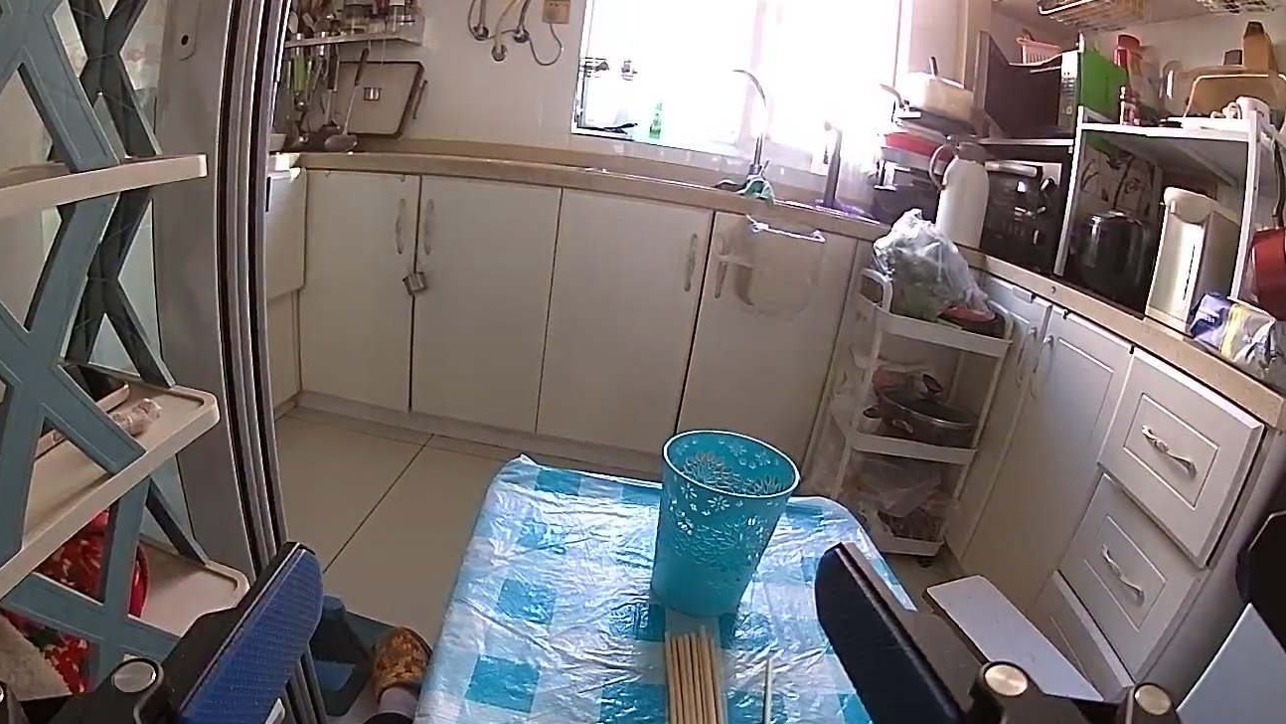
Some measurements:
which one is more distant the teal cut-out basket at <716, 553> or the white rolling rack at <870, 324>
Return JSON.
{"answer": "white rolling rack"}

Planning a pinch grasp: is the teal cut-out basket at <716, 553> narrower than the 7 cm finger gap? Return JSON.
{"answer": false}

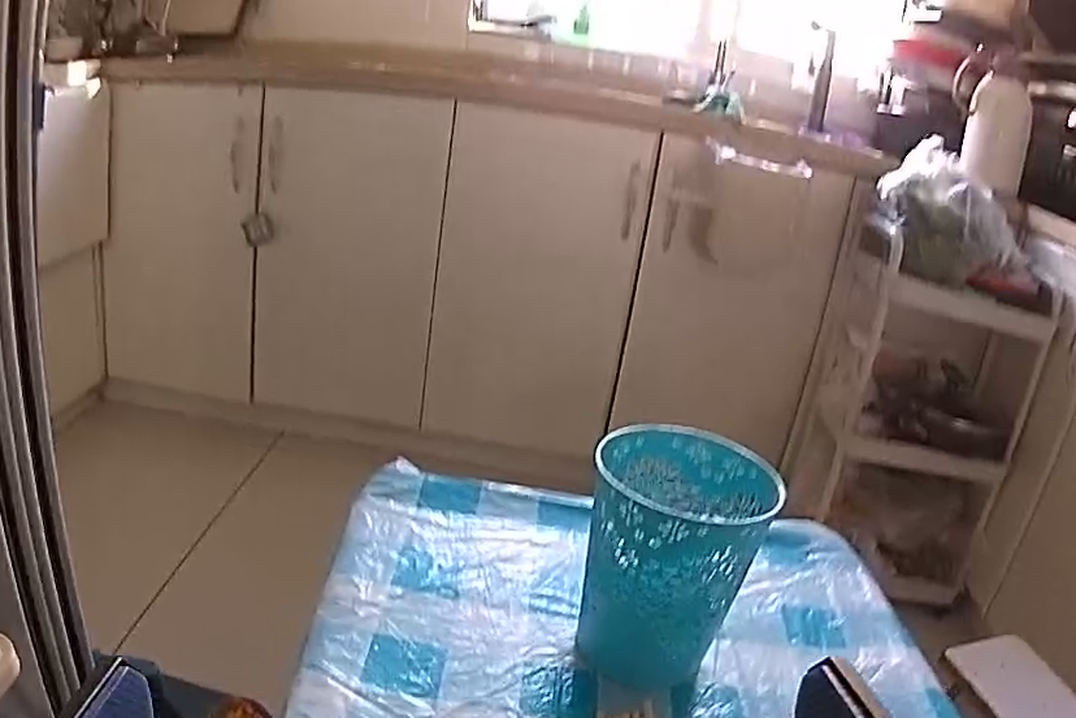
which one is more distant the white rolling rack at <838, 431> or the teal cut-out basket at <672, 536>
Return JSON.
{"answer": "white rolling rack"}

